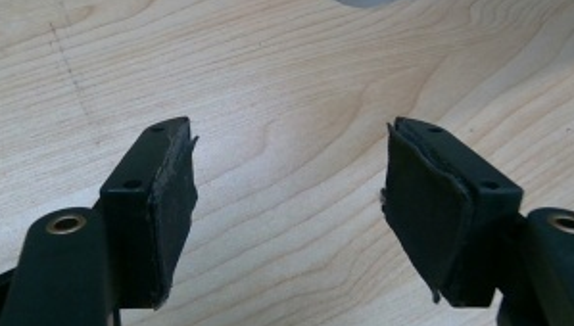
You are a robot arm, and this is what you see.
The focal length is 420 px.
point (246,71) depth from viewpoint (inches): 8
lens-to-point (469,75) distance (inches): 9
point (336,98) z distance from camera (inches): 8
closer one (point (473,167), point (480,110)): point (473,167)
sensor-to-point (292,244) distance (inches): 6
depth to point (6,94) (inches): 7
